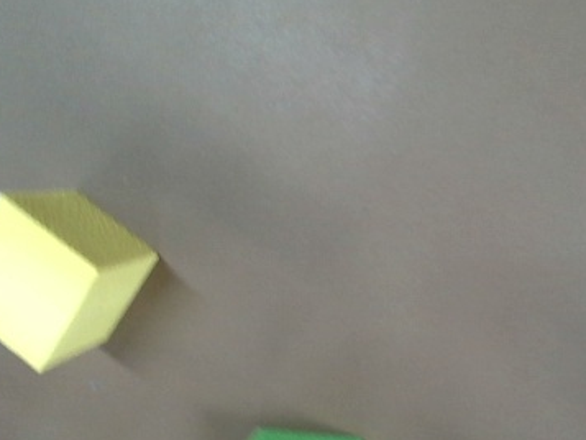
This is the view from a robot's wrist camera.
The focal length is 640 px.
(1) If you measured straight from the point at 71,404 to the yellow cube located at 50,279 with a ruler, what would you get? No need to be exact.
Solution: About 111 mm
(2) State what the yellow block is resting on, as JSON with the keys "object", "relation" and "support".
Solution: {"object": "yellow block", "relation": "on", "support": "grey-brown surface"}
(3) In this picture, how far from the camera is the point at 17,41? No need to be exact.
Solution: About 376 mm
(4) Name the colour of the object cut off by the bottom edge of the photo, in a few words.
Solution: It is green.
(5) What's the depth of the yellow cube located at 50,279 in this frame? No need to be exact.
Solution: About 314 mm
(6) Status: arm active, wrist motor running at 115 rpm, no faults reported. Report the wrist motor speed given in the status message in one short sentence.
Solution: The wrist motor is running at 115 rpm.
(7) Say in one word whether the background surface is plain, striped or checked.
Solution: Plain
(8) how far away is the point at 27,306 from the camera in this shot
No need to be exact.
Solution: About 318 mm
